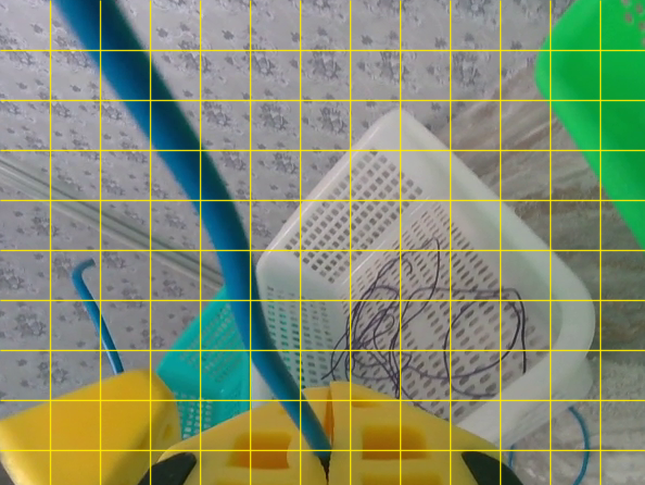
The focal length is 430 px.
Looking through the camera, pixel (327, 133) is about 0.625m away.
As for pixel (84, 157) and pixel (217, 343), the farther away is pixel (84, 157).
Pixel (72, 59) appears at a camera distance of 0.586m.
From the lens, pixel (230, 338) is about 0.622m away.
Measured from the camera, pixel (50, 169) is 0.768m away.
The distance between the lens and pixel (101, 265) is 0.810m.
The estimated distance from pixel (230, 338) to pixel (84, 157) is 0.418m.
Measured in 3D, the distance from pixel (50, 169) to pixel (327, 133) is 0.524m.
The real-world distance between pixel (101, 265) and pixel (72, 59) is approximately 0.382m.
